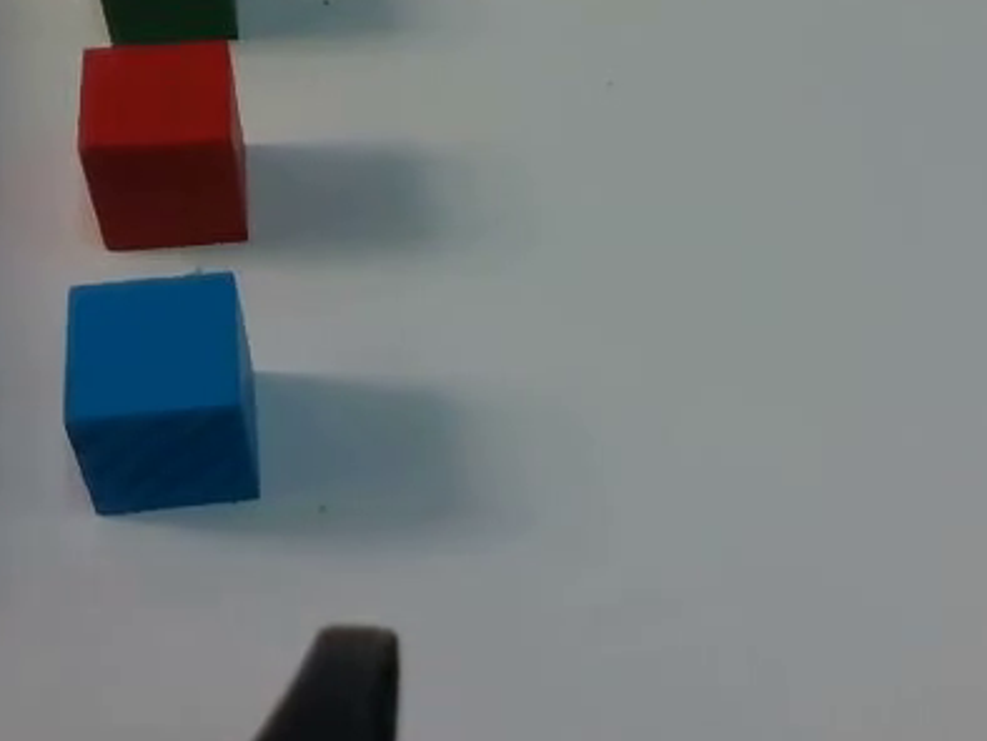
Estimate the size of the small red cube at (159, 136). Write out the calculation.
Actual span ≈ 6.7 cm
Endpoints: (153, 45), (168, 245)
Span in pixels = sqrt((168 - 153)^2 + (245 - 45)^2) = 201 px
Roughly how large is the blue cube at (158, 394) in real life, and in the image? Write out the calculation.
Actual span ≈ 6.7 cm
Endpoints: (148, 282), (169, 506)
Span in pixels = sqrt((169 - 148)^2 + (506 - 282)^2) = 225 px
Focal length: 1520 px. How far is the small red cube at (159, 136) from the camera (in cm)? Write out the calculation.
Distance from the camera = focal length * actual span / span in pixels = 1520 * 6.7 / 201 = 50.7 cm
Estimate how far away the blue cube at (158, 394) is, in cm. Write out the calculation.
Distance from the camera = focal length * actual span / span in pixels = 1520 * 6.7 / 225 = 45.3 cm
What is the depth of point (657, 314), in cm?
50.4
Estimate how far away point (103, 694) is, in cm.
41.9
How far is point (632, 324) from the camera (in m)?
0.501
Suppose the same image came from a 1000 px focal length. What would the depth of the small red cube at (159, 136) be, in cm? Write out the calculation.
Distance from the camera = focal length * actual span / span in pixels = 1000 * 6.7 / 201 = 33.3 cm
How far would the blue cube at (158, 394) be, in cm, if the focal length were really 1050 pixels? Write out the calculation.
Distance from the camera = focal length * actual span / span in pixels = 1050 * 6.7 / 225 = 31.3 cm
